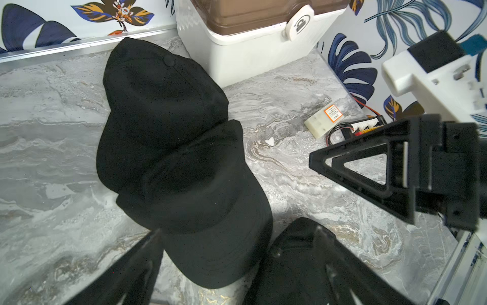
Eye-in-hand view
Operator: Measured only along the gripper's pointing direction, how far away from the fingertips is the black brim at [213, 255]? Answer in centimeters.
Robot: 9.8
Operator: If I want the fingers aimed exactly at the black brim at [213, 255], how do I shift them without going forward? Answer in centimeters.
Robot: left by 4.0 / down by 17.2
